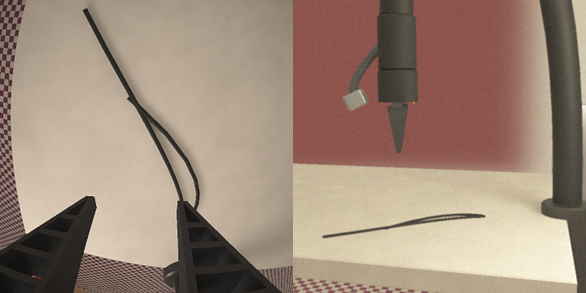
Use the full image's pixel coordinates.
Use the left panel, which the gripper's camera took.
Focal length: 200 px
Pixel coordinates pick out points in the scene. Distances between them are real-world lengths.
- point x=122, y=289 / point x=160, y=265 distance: 232 centimeters.
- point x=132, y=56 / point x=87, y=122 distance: 8 centimeters.
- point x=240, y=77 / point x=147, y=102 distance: 9 centimeters.
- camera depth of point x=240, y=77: 17 centimeters.
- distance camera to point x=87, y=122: 20 centimeters.
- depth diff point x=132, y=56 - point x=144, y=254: -12 centimeters.
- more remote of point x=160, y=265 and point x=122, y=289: Point x=122, y=289.
